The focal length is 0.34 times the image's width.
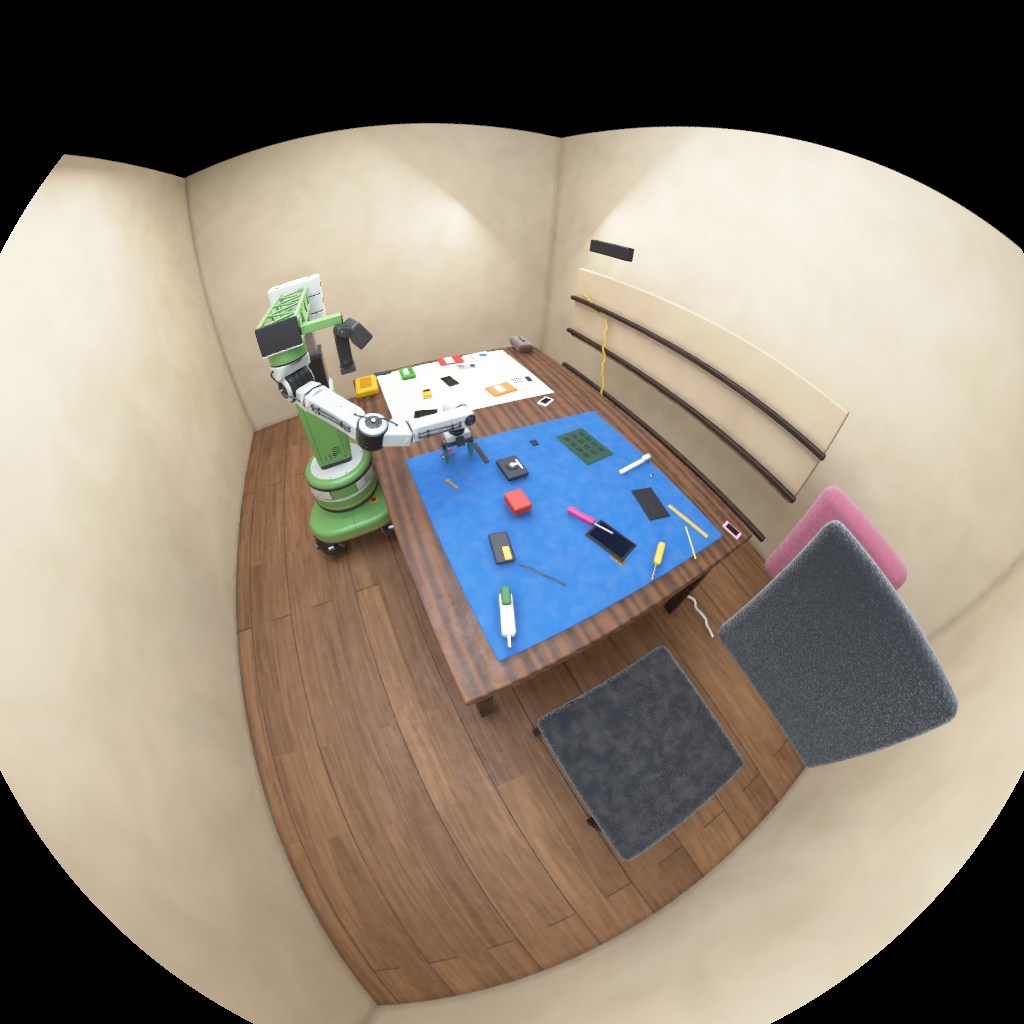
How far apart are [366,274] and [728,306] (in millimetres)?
2810

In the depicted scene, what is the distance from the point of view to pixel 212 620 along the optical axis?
4.140ft

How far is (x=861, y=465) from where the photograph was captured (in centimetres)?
117.1

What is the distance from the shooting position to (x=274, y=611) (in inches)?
62.96

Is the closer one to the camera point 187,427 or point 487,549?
point 487,549

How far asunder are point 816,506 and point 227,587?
3042 millimetres

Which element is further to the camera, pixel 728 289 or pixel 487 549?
pixel 728 289

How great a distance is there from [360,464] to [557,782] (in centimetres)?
180.7

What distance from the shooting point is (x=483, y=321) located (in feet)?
10.411

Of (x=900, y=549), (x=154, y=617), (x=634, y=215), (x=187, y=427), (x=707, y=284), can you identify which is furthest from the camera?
(x=634, y=215)

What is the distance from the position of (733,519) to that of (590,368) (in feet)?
7.738

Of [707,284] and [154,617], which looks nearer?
[154,617]

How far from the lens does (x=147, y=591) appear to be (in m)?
0.813

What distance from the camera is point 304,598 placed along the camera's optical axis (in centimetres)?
167.9

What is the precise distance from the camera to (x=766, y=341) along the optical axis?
1.481 metres

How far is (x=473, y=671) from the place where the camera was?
844 millimetres

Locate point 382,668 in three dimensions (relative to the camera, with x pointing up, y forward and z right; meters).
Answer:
(-0.758, 1.477, -0.627)

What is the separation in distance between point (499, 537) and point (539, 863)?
1405 mm

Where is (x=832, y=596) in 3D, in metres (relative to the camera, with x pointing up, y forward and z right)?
(-0.165, 0.455, 0.627)

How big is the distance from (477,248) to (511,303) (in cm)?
72.7

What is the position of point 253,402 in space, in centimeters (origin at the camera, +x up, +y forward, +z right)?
(104.5, 254.1, -246.7)

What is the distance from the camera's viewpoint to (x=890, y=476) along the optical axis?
100.9 cm

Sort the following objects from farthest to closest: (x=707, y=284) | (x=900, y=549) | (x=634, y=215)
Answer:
1. (x=634, y=215)
2. (x=707, y=284)
3. (x=900, y=549)
